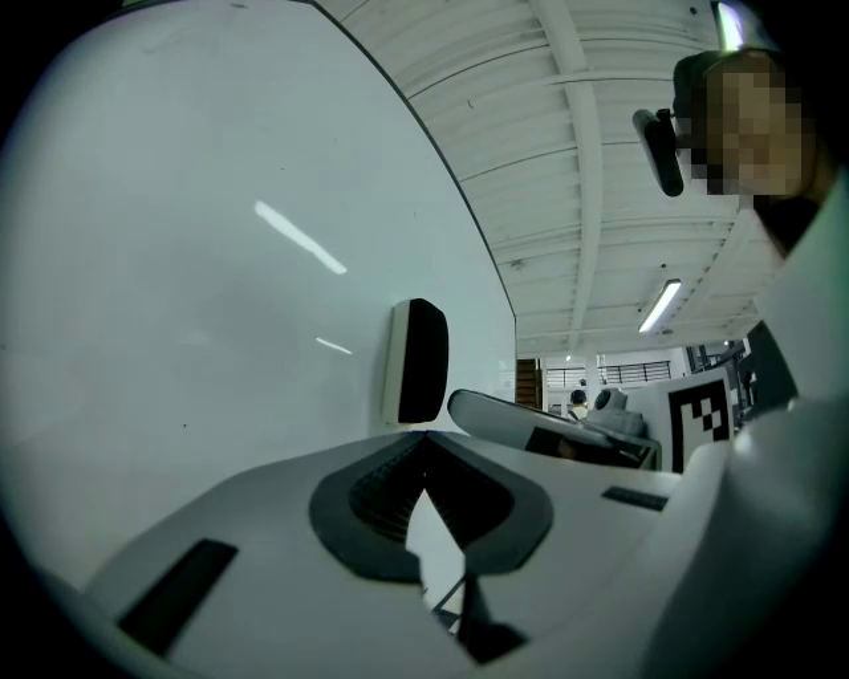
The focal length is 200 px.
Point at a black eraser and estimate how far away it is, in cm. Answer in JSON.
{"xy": [417, 357], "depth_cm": 16.8}
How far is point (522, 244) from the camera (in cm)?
181.9
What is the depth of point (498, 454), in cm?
7.7
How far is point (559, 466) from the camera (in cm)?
6.3
